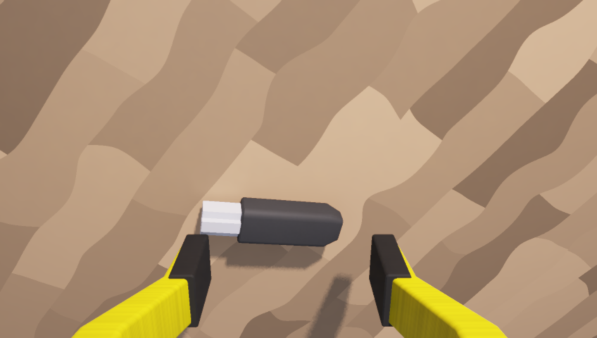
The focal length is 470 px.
Operator: What's the spatial distance between the plug located at (272, 222) and point (477, 27) in centimetres? Use a full sentence.
Robot: The actual distance between the plug located at (272, 222) and point (477, 27) is close to 10.3 cm.
Operator: Find the distance between point (285, 165) and the camera. Report lengths in centimetres. Use a full sentence.
Robot: Seen from the camera, point (285, 165) lies at a depth of 18.3 cm.
Operator: Now determine: point (350, 191) or point (477, 27), which is farther from the camera? Use a full sentence.
Robot: Measured from the camera, the farther of point (350, 191) and point (477, 27) is point (350, 191).
Operator: Could you estimate how far point (422, 160) is from the camera in centimetres? Use a full sentence.
Robot: The distance between the lens and point (422, 160) is 19.2 cm.
Operator: From point (422, 160), how far is point (285, 165) in centimetres? Use a full sentence.
Robot: Measured point to point, point (422, 160) and point (285, 165) are 5.7 cm apart.
Operator: From where this photo was taken, how far away is the plug located at (272, 222) in centimetres? Use a full sentence.
Robot: In camera coordinates, the plug located at (272, 222) has a depth of 18.2 cm.
Operator: From the camera, how far is point (224, 317) in centimetres? Use a full sentence.
Robot: Relative to the camera, point (224, 317) sits at a depth of 22.4 cm.
